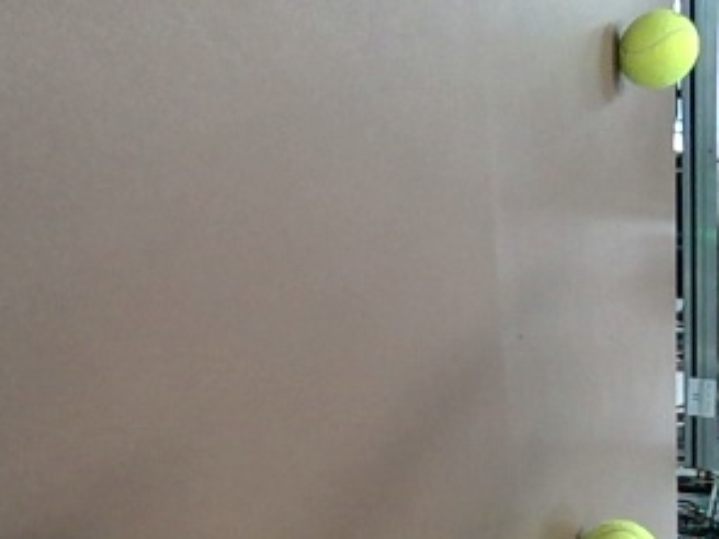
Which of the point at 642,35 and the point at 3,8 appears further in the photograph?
the point at 642,35

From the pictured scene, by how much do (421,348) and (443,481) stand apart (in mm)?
77

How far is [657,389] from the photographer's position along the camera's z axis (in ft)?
3.876

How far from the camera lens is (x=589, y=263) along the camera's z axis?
811 millimetres

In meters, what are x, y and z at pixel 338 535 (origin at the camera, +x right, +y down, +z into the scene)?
(-0.008, 0.106, 0.369)

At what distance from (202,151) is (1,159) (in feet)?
0.279

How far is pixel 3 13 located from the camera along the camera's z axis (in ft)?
0.710

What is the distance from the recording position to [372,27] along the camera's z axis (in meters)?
0.410

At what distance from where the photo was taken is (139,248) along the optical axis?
0.850 ft

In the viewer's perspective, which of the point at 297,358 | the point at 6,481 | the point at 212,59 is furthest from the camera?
the point at 297,358

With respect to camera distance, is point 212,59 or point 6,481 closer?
point 6,481

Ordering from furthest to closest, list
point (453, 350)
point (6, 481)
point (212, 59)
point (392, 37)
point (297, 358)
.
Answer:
point (453, 350) → point (392, 37) → point (297, 358) → point (212, 59) → point (6, 481)

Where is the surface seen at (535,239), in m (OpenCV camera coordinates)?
(0.116, -0.018, 0.653)

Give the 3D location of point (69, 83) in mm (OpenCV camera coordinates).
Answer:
(-72, -46, 235)

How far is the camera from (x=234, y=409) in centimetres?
30.1

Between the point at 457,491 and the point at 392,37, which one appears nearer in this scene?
the point at 392,37

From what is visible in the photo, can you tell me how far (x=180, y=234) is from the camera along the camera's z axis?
0.277m

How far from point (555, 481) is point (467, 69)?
0.332 metres

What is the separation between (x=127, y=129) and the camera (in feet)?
0.840

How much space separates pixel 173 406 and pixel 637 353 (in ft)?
2.792

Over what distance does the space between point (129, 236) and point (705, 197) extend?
1.753 meters

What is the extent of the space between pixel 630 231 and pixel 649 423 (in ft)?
0.897

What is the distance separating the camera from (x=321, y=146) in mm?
364
